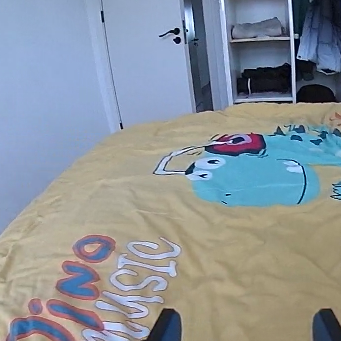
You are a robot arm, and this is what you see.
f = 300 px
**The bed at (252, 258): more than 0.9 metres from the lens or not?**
no

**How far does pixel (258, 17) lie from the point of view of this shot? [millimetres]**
1883

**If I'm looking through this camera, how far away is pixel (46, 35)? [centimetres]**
185.0

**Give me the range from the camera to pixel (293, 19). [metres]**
1.492

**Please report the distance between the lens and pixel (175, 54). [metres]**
1.973

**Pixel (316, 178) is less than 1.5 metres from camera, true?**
yes

